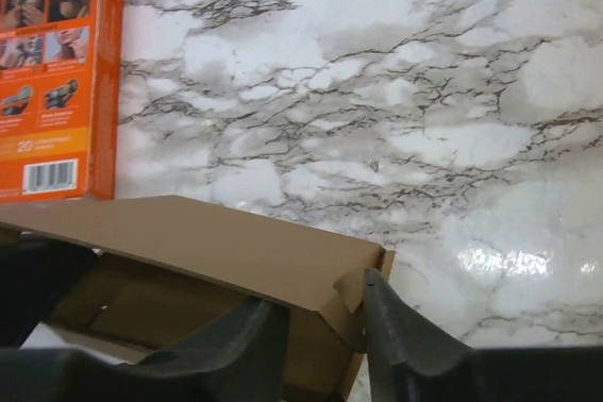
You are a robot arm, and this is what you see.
Q: Could you work out how far sideways the hand has to go to line up with the orange printed razor box @ column 60, row 13?
A: It comes to 0.171 meters to the left.
Q: Robot, how far forward along the approach axis is the orange printed razor box @ column 60, row 13 from your fingertips?
A: Approximately 0.191 meters.
Q: By how much, and which way, is the partly brown cardboard box @ column 183, row 260 off to the side of the gripper?
A: Roughly 0.045 meters to the left for the partly brown cardboard box @ column 183, row 260.
Q: How far away does the partly brown cardboard box @ column 183, row 260 sit from the point where this was shot?
A: Roughly 0.134 meters.
